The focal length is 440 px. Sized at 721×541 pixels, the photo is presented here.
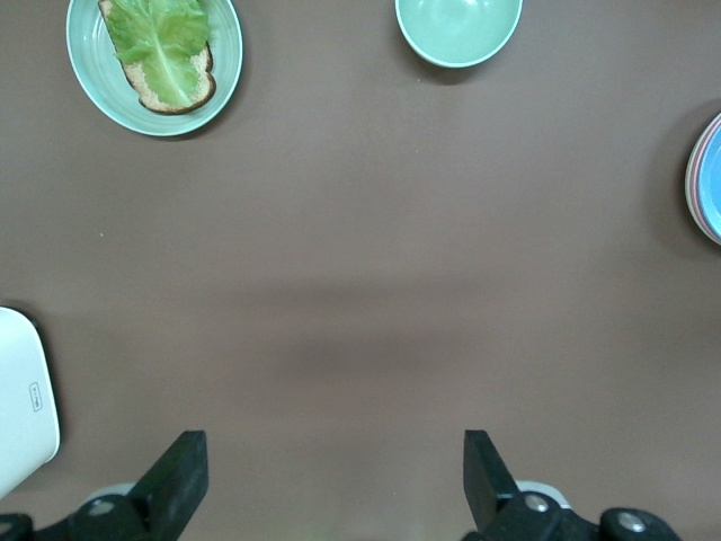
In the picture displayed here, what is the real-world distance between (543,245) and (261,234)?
362mm

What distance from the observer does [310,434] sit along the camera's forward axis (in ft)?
2.02

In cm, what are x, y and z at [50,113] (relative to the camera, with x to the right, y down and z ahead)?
(-38.5, -19.9, 53.1)

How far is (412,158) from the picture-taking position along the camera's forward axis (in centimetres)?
54.0

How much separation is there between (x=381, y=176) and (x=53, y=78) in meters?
0.41

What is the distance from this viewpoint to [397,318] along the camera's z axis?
1.903 feet

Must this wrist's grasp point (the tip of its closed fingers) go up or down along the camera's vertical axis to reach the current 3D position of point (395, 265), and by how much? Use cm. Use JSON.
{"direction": "up", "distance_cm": 7.5}

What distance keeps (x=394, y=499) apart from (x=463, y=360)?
0.776ft

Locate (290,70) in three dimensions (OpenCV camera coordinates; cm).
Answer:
(-8.9, -24.5, 52.0)

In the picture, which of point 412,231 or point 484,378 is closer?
point 412,231

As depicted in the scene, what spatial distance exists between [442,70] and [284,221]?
0.870ft

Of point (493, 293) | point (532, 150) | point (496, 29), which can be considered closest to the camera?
point (496, 29)

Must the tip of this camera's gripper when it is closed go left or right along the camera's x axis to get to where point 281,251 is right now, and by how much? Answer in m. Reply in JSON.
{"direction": "left", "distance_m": 0.097}

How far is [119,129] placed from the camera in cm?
53.4

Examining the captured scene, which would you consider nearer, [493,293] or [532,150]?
[532,150]

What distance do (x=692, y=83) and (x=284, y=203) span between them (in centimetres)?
51.5

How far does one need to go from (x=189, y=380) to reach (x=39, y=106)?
1.283 ft

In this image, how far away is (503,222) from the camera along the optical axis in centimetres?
55.5

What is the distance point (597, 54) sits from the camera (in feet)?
1.69

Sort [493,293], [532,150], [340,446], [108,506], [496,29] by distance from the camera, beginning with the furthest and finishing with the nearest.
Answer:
1. [340,446]
2. [493,293]
3. [532,150]
4. [496,29]
5. [108,506]

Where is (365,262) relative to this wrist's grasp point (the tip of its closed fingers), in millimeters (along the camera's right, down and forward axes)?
(12, -79, 401)

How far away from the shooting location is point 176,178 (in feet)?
1.79

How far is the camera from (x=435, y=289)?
572 millimetres

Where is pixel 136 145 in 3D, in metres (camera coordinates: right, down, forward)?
(-0.282, -0.161, 0.538)

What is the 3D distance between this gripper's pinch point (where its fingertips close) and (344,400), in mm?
455

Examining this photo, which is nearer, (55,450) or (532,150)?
(532,150)

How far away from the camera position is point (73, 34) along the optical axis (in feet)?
1.63
